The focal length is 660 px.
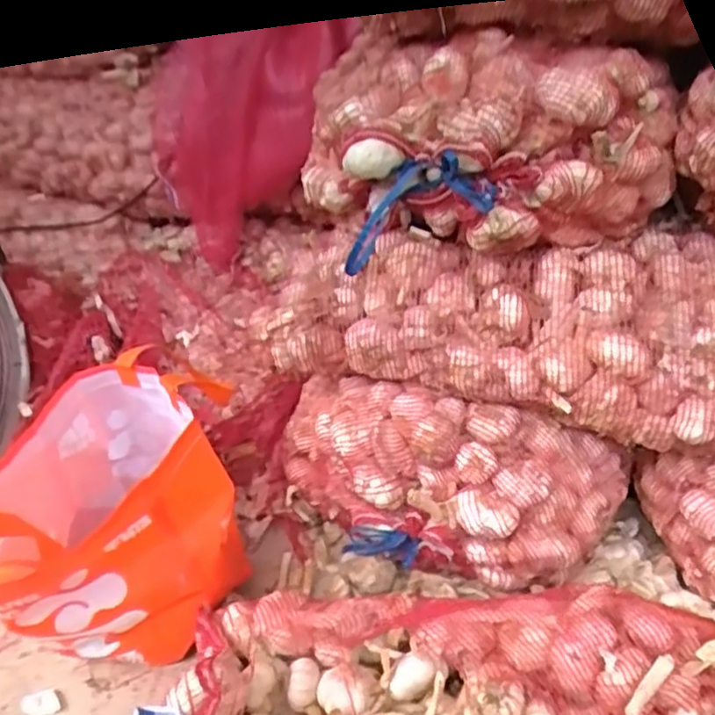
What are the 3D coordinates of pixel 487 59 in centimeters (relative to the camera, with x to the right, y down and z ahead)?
(11.7, -26.7, 59.4)

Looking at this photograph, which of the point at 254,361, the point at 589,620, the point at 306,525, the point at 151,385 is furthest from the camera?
the point at 254,361

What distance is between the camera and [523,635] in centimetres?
55.3

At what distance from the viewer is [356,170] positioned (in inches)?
24.43

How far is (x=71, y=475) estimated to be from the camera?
0.782 m

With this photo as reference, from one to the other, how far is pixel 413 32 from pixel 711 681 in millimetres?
616

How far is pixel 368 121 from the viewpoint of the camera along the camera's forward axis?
24.44 inches

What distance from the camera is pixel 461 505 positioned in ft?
2.152

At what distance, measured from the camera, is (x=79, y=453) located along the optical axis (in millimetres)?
774

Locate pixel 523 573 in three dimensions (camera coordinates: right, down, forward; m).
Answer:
(0.172, 0.224, 0.692)

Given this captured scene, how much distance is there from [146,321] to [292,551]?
385 millimetres

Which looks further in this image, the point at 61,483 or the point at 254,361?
the point at 254,361

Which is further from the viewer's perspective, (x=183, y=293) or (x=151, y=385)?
(x=183, y=293)

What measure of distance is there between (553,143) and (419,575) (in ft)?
1.628

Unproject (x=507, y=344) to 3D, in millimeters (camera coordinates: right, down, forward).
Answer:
(140, -12, 622)

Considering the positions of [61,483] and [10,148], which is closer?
[61,483]

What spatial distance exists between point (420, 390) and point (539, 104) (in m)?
0.288

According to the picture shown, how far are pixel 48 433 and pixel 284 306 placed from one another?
27.8cm

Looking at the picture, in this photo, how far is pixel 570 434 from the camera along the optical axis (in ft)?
2.223

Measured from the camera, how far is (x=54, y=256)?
1.116 meters

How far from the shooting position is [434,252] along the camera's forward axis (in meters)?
0.671

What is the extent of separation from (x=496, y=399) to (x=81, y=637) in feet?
1.525

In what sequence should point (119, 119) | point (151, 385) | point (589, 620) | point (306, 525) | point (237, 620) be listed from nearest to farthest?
point (589, 620)
point (237, 620)
point (151, 385)
point (306, 525)
point (119, 119)
